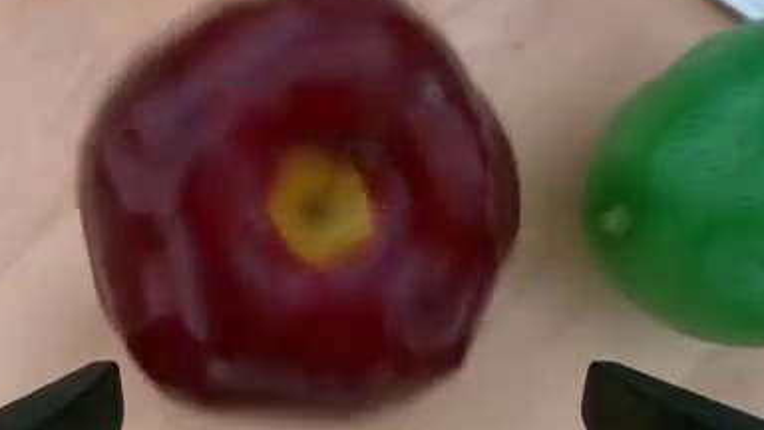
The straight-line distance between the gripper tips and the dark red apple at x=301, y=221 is 3.9 centimeters.
